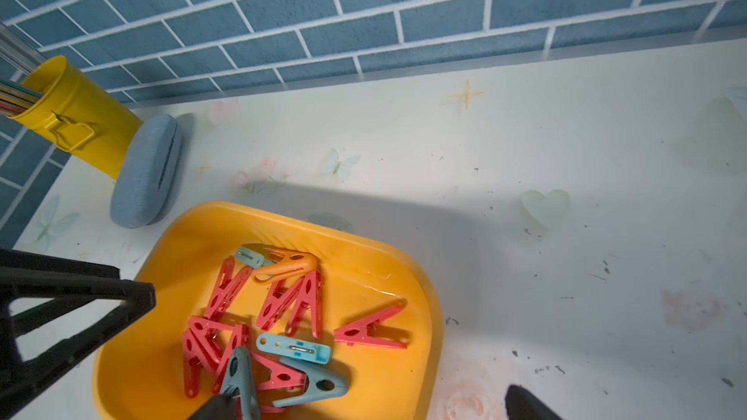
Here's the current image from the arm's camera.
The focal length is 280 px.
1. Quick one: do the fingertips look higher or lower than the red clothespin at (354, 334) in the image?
lower
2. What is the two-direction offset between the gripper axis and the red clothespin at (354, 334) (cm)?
left by 0.8, then down by 7.5
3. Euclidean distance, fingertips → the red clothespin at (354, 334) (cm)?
13.3
